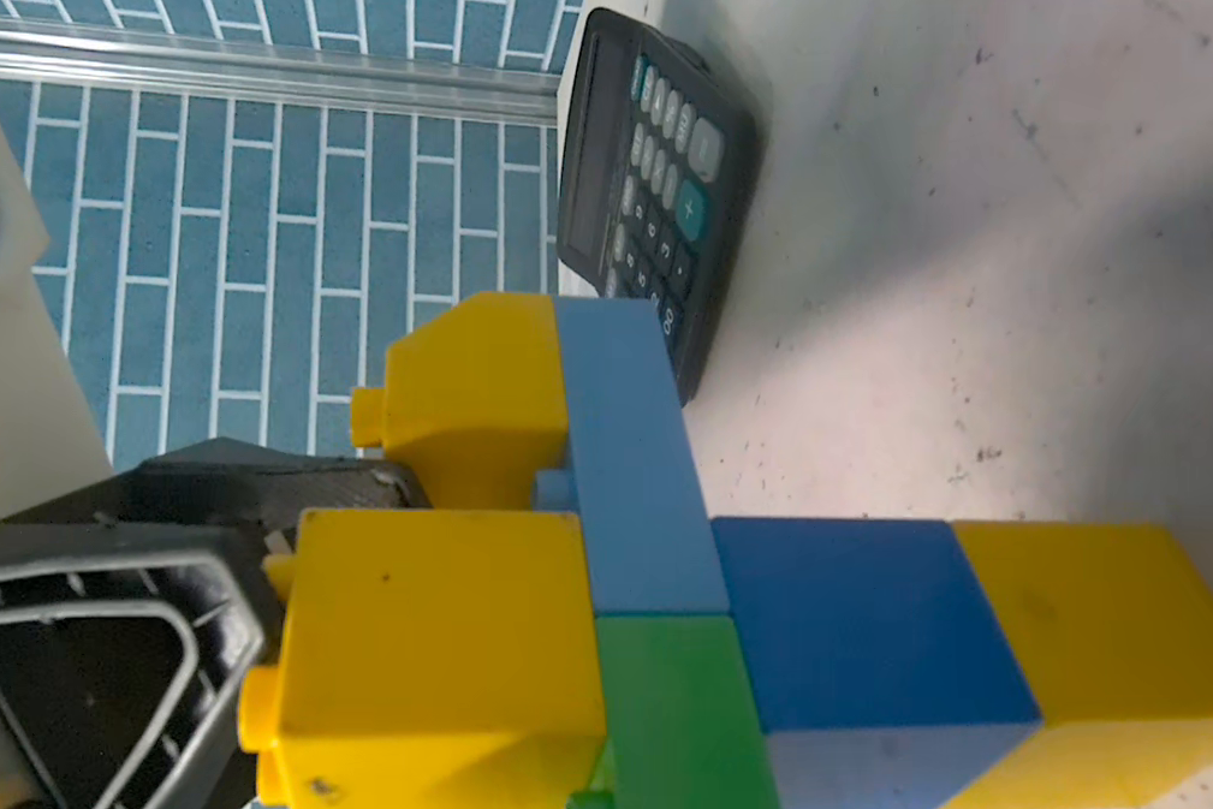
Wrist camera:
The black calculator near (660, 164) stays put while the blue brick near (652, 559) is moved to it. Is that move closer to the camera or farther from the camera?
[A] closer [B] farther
[B]
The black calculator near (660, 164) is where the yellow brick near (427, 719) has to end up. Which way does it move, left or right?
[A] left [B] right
[B]
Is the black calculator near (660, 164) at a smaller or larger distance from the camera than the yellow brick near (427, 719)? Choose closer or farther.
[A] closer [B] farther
[B]
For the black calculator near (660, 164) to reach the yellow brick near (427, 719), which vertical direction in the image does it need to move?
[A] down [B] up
[A]
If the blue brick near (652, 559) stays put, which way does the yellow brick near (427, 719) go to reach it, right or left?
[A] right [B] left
[A]
